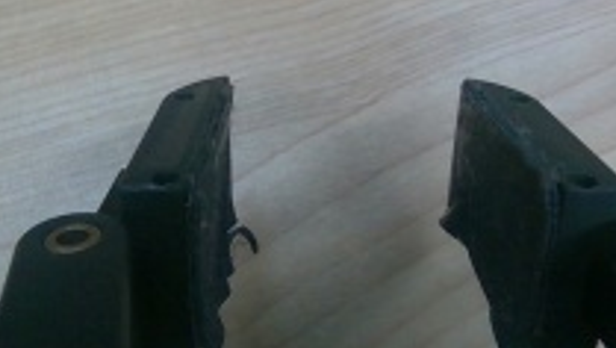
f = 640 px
Between the surface at <366, 140> and the surface at <579, 299>, the one that comes first in depth is the surface at <579, 299>.
The range from the camera to the surface at <378, 63> is 0.131 meters.
The distance between the lens and the surface at <175, 157> is 0.079 meters.
The depth of the surface at <48, 284> is 0.064 meters.
Measured from the camera, the surface at <269, 145> is 0.124 meters away.
From the viewpoint of this photo, the surface at <148, 175> is 0.076 meters away.
